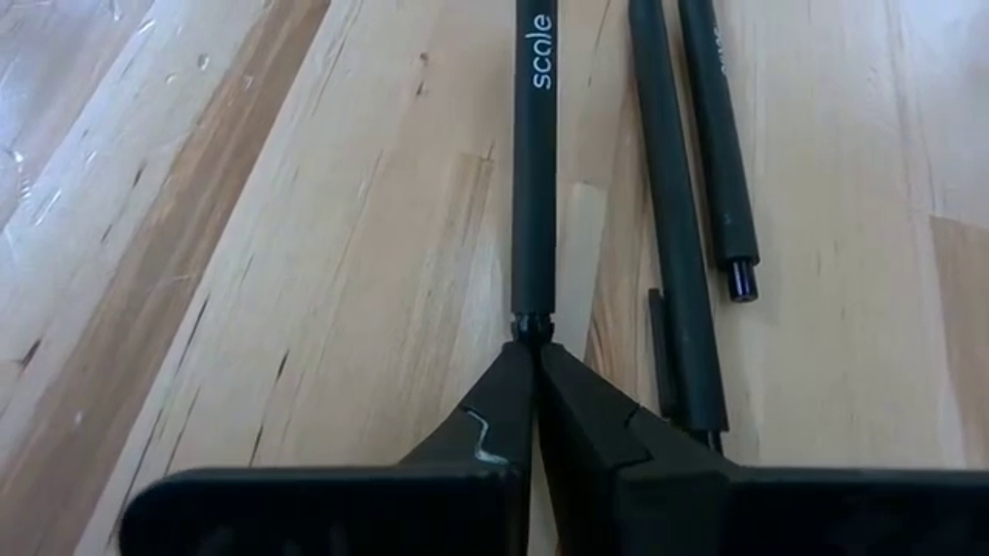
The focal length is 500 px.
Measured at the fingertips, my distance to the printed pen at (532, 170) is 0.045 m.
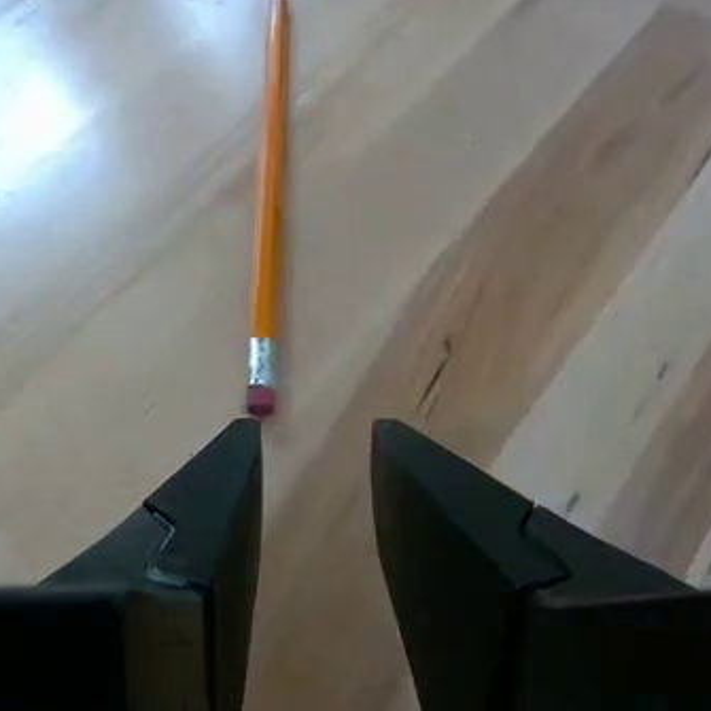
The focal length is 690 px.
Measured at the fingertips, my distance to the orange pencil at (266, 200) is 0.118 m.
